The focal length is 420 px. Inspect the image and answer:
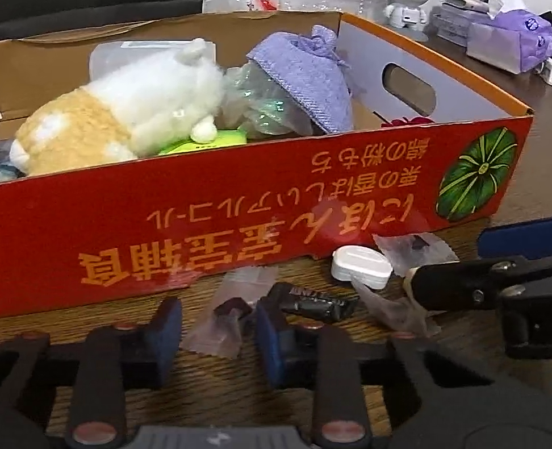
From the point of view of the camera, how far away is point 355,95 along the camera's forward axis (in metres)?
0.366

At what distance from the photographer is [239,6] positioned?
0.486 m

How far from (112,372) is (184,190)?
8.2 centimetres

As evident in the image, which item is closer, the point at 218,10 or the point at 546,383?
the point at 546,383

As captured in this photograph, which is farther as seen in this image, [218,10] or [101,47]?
[218,10]

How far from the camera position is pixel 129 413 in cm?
13.5

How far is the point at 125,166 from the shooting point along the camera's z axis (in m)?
0.131

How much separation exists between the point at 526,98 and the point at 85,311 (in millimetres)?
530

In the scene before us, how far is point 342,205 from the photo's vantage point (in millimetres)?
183

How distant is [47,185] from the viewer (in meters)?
0.124

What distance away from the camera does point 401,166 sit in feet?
0.594

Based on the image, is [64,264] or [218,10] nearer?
[64,264]

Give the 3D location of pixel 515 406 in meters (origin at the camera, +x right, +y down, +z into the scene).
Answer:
(0.045, 0.033, 0.064)

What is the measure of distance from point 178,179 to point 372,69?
255 millimetres

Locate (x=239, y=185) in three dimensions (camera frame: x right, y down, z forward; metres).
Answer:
(-0.013, -0.014, 0.154)

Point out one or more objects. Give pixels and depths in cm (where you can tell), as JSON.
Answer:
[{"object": "clear-wrapped candy", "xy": [224, 319]}, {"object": "plush toy", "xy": [121, 108], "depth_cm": 19.3}, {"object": "dark snack wrapper", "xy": [314, 304], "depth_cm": 16.4}, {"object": "red cardboard box", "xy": [8, 256], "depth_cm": 13.6}, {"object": "white case", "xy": [360, 265], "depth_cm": 18.6}]

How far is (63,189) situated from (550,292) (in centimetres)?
15.1

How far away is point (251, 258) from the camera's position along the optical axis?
18.4 cm
